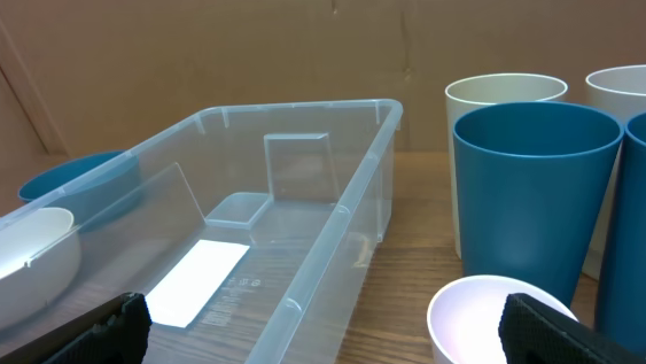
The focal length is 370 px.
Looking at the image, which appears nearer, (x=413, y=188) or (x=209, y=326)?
(x=209, y=326)

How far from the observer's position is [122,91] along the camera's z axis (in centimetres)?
78.7

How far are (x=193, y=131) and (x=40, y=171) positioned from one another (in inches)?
23.26

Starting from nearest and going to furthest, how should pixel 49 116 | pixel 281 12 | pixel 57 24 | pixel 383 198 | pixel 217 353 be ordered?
pixel 217 353 → pixel 383 198 → pixel 281 12 → pixel 57 24 → pixel 49 116

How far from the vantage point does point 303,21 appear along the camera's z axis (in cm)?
60.0

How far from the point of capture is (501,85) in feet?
1.32

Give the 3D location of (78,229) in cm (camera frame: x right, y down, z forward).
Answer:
(-22.6, 4.4, 34.0)

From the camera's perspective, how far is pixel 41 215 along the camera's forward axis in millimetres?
315

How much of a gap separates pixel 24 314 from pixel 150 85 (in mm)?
562

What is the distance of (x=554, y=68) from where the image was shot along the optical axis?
0.53 metres

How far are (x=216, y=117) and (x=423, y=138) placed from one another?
1.116ft

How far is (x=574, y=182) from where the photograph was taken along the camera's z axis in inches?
9.16

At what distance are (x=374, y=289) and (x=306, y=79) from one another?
409 millimetres

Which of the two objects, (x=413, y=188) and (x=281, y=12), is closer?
(x=413, y=188)

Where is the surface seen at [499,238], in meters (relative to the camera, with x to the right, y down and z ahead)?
(0.127, 0.040, 0.268)

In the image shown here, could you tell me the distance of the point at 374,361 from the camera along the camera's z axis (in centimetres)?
29.2

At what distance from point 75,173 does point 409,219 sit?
57.6cm

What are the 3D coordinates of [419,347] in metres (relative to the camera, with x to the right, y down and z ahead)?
(0.077, 0.132, 0.297)

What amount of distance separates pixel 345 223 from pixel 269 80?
474 millimetres

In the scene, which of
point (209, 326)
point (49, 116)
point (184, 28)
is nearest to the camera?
point (209, 326)

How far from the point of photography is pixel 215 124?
0.52m

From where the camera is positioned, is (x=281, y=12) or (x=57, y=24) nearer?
(x=281, y=12)

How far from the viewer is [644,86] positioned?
1.211ft
